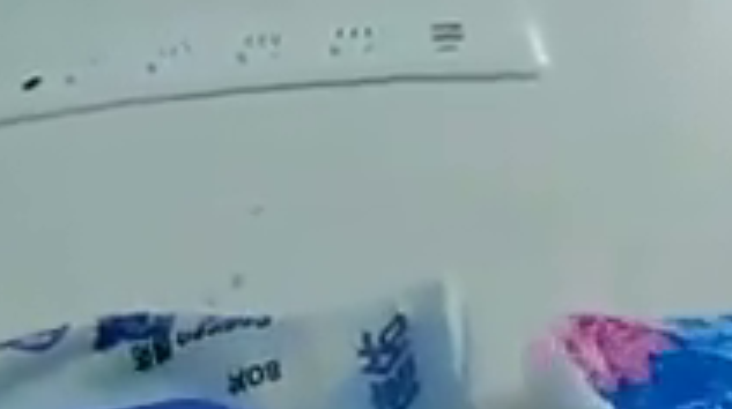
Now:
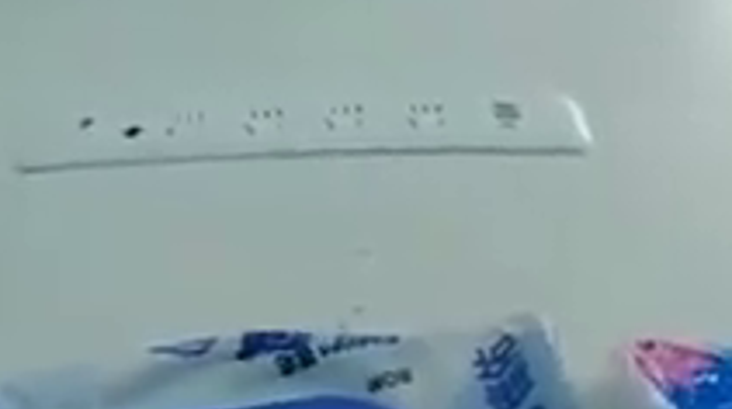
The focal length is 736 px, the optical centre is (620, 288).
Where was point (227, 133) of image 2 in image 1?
[131, 78]
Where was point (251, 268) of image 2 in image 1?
[129, 236]
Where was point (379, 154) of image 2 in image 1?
[294, 90]
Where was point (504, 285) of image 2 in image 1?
[419, 243]
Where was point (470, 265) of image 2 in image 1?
[380, 220]
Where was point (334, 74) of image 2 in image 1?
[260, 3]
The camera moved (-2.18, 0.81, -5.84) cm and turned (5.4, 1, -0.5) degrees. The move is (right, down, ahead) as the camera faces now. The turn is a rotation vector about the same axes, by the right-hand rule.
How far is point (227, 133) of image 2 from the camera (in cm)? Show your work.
Same point in image 1: (131, 78)
Lens distortion: too large to triangulate
Depth ~ 31.8 cm
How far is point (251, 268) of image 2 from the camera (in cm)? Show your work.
Same point in image 1: (129, 236)
Lens distortion: too large to triangulate
Depth ~ 25.5 cm
